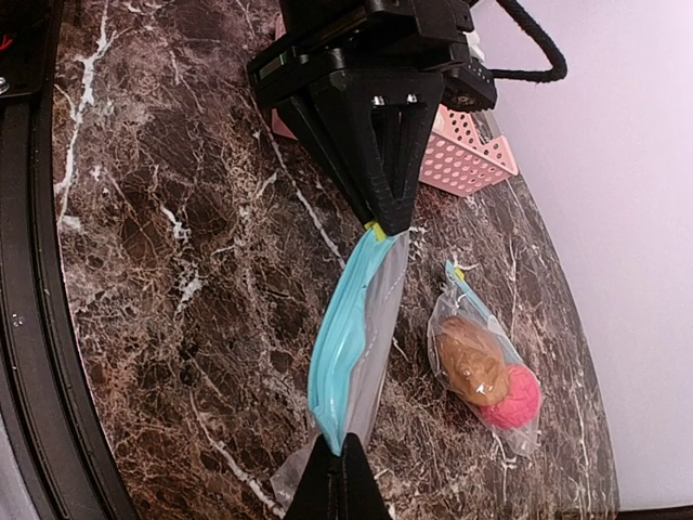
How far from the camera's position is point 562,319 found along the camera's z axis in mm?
532

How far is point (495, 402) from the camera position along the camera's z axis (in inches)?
11.21

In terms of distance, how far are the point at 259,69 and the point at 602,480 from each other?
791 mm

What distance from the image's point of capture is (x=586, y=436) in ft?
1.56

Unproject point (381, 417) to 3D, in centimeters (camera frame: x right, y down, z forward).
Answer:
(3.6, 12.6, 27.9)

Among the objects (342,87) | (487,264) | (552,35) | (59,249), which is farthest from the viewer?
(552,35)

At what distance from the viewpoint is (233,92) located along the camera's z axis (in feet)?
1.02

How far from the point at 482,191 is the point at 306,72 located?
43.0 cm

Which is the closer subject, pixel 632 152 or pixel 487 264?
pixel 487 264

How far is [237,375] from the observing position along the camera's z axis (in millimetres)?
230

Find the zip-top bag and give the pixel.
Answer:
[379,309]

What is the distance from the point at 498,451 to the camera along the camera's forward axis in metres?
0.34

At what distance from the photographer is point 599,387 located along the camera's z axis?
581 mm

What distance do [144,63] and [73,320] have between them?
0.745ft

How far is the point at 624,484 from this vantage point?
1.744 feet

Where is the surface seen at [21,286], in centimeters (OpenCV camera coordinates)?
(-19.0, 1.6, 16.7)

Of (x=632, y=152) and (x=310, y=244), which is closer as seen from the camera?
(x=310, y=244)

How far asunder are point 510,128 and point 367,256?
64.8 cm
